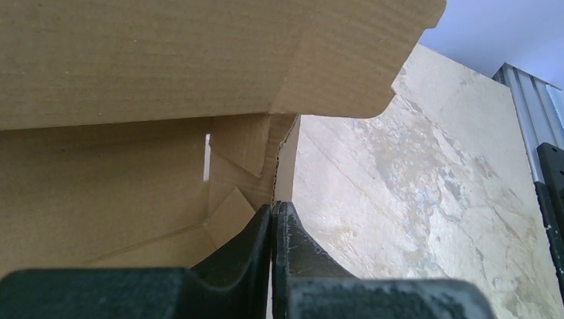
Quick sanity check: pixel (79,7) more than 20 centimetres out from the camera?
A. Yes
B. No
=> B. No
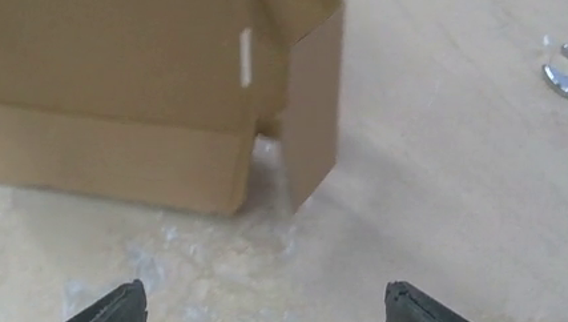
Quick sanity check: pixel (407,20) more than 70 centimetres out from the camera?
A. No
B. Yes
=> A. No
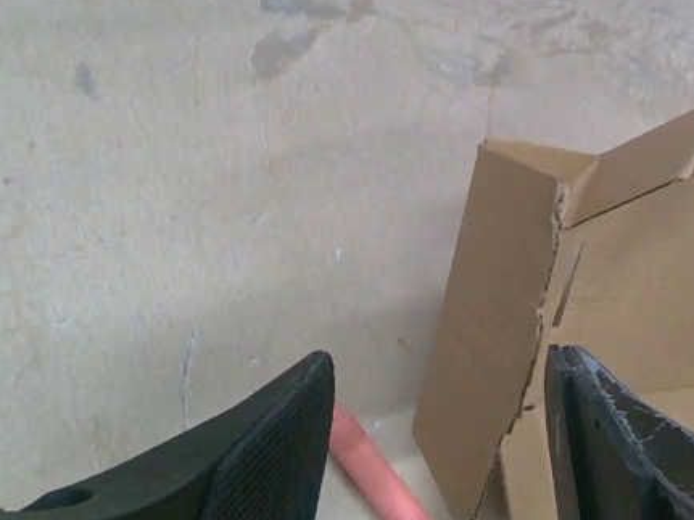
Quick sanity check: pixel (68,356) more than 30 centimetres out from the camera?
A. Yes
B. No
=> B. No
